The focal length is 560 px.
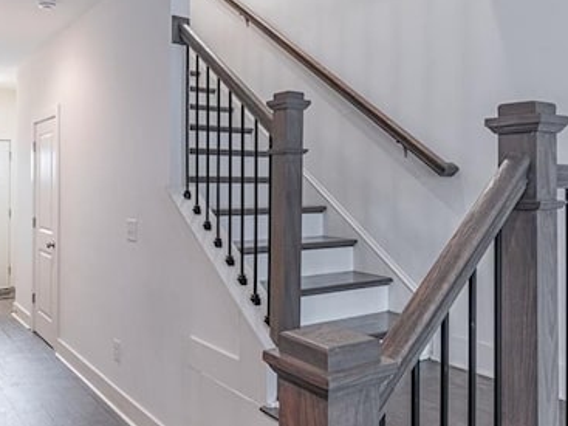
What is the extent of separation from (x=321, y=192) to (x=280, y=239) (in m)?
1.39

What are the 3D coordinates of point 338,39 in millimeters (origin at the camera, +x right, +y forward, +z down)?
(308, 3422, -1027)

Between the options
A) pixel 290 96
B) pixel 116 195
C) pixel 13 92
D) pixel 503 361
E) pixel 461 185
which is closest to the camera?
pixel 503 361

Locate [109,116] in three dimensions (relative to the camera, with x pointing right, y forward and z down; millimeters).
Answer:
(-1159, 3598, -636)

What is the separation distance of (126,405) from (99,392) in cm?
43

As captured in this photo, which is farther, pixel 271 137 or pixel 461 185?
pixel 461 185

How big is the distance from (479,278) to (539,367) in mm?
1434

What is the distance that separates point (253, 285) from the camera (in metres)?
2.47

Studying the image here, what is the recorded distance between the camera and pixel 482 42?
8.95 ft

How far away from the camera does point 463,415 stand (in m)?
2.22

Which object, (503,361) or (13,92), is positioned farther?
(13,92)

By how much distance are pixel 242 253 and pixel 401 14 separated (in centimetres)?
155

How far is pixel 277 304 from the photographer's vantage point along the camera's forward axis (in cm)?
220

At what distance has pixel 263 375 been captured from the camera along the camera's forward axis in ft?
7.52

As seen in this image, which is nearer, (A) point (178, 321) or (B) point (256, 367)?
(B) point (256, 367)

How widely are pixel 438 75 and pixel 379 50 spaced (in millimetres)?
423

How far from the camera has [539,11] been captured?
8.32 ft

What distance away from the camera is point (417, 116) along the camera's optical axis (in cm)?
300

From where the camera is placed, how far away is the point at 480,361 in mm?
2726

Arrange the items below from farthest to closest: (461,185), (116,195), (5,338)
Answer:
(5,338) → (116,195) → (461,185)

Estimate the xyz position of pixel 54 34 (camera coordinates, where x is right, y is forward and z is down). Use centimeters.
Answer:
(-190, 446, -148)

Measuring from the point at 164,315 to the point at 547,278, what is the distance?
6.84 ft

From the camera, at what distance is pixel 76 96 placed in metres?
4.12
